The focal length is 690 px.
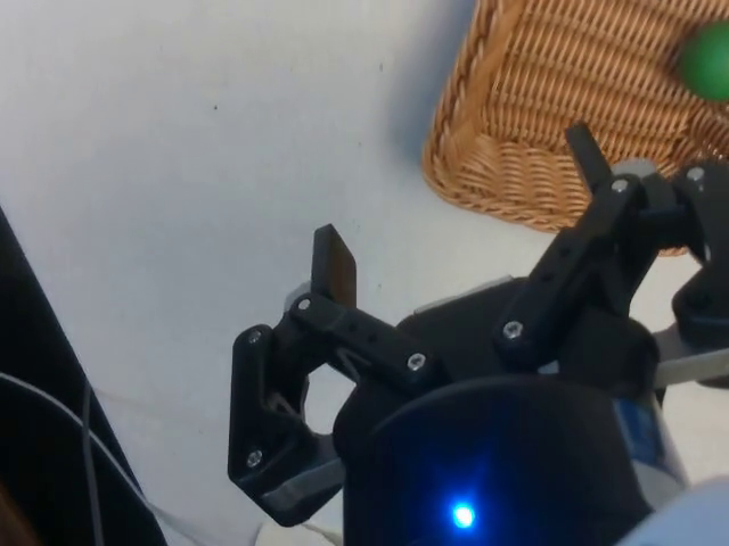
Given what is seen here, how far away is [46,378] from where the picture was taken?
0.719 meters

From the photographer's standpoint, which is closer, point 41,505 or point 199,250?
point 199,250

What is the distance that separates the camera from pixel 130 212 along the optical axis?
0.524 m

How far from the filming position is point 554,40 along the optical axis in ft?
1.343

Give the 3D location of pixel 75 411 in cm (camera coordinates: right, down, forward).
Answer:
(-32.0, 13.9, 76.9)

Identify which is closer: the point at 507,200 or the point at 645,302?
the point at 507,200

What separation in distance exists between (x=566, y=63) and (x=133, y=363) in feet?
1.477

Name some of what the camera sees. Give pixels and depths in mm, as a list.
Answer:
- ball (709, 55): 381 mm
- basket (547, 114): 439 mm

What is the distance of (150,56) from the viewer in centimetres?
44.3

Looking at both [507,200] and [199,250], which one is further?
[199,250]

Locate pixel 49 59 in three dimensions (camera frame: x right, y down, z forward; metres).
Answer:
(-0.203, -0.145, 0.448)

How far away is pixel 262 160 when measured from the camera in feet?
1.600

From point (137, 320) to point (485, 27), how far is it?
1.282 ft

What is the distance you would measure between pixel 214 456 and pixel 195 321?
198mm

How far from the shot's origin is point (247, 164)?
0.491 meters

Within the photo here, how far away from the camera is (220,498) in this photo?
782mm

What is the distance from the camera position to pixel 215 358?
2.062 feet

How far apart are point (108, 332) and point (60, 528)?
1.725 ft
